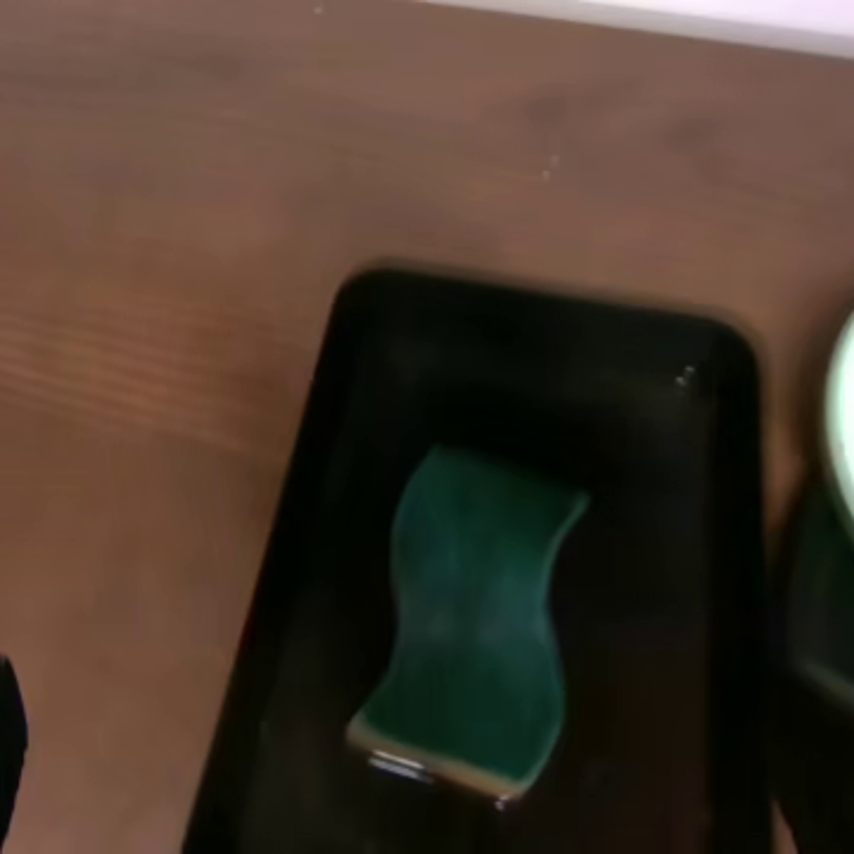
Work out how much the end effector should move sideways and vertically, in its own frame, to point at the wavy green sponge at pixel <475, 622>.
Right: 3.0 centimetres, then down: 11.7 centimetres

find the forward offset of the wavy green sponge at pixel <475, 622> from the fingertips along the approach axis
About 15.3 centimetres

